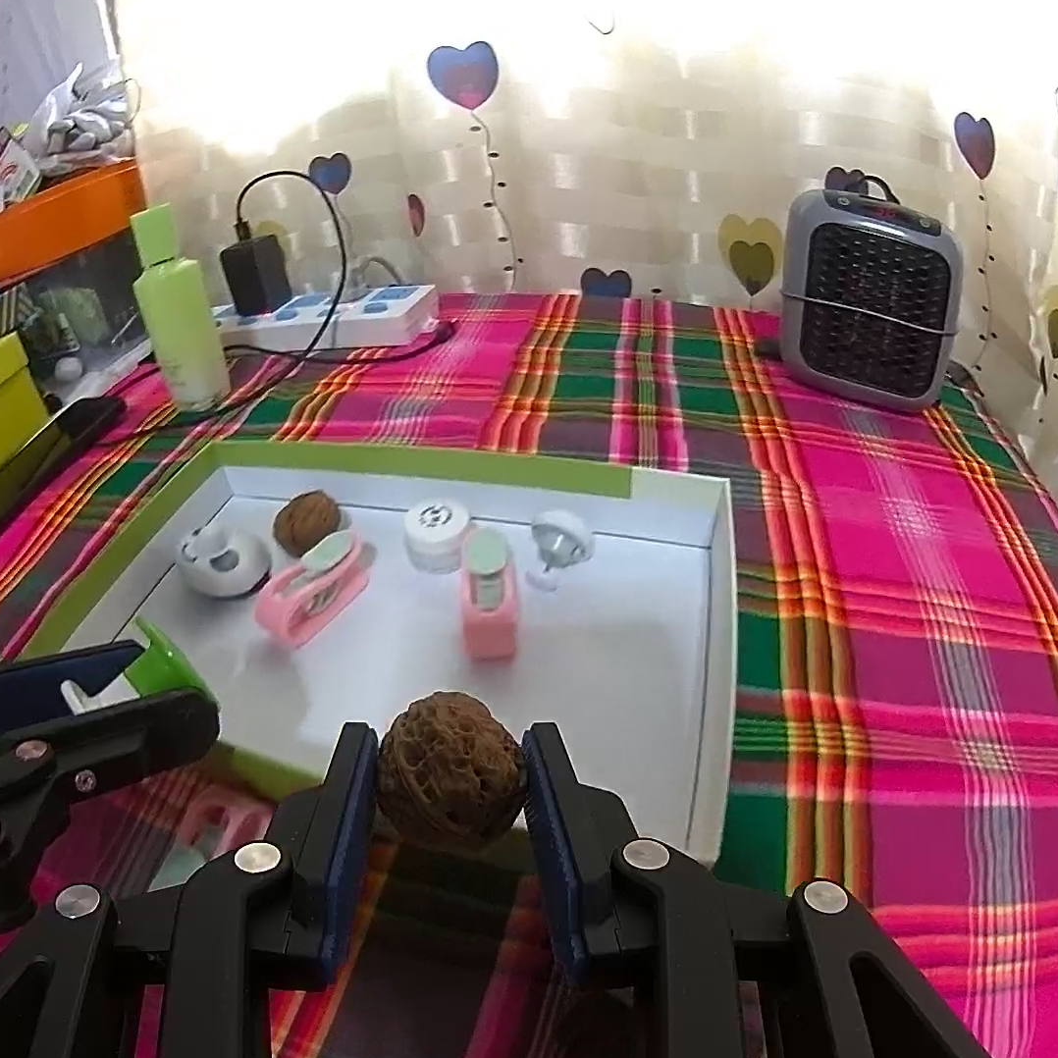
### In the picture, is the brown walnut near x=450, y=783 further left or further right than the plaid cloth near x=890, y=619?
left

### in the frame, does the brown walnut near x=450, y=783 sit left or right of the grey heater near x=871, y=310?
left

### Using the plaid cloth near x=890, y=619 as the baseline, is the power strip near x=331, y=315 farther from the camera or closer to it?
farther

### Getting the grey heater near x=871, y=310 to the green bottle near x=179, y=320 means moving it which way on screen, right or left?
left

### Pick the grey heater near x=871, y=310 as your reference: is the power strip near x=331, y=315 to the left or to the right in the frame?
left

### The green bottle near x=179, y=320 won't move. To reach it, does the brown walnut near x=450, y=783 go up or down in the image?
up

